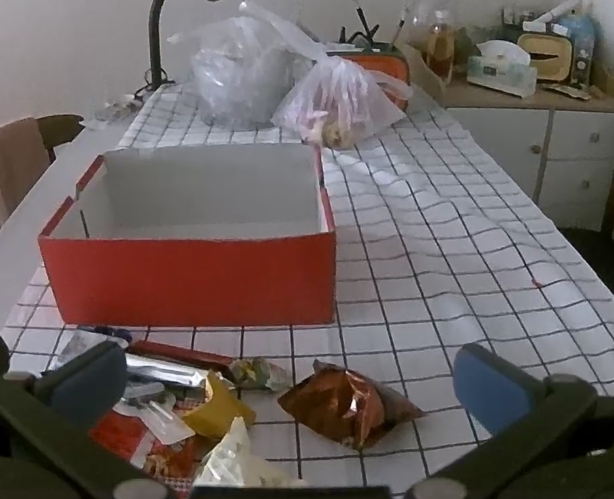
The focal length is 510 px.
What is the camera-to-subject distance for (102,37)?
1.190 meters

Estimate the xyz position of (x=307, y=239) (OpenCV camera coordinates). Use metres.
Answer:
(0.000, -0.009, 0.436)

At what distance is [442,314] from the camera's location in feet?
1.665

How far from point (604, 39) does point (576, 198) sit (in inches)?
19.77

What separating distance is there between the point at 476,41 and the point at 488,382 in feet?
4.473

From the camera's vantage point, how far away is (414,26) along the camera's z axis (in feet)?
3.930

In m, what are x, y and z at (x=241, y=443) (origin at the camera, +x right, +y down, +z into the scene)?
(-0.044, 0.131, 0.324)

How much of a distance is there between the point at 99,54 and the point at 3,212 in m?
0.521

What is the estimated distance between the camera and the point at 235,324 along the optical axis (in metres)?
0.493

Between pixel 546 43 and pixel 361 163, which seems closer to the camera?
pixel 361 163

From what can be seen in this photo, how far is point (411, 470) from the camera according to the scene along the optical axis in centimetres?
35.3

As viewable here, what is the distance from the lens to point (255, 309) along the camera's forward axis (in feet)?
1.580

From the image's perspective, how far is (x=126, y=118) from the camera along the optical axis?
1.057 m

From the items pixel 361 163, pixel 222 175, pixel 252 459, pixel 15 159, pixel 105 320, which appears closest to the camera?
pixel 252 459

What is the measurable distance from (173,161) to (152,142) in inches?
13.87

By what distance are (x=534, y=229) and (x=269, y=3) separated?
36.39 inches

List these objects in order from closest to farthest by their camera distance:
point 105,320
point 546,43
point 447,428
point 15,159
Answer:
1. point 447,428
2. point 105,320
3. point 15,159
4. point 546,43

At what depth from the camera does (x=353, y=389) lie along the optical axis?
363 millimetres

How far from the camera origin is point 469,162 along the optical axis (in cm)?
84.1

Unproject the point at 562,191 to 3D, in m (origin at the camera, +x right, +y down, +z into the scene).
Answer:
(0.676, -0.147, 1.217)

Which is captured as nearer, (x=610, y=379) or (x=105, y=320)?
(x=610, y=379)

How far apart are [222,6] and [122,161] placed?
2.563 feet

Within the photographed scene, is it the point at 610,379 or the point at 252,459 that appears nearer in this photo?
the point at 252,459
